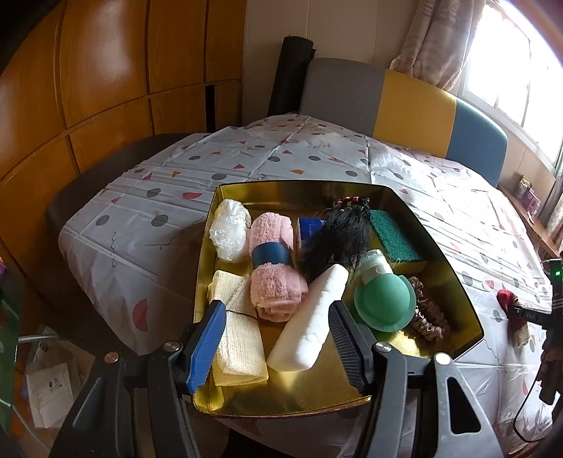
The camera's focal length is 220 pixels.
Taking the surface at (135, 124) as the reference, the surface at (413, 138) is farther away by 131 mm.
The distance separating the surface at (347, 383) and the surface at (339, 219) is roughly 161 mm.
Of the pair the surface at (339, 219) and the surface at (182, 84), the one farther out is the surface at (182, 84).
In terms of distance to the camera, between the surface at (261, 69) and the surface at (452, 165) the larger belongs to the surface at (261, 69).
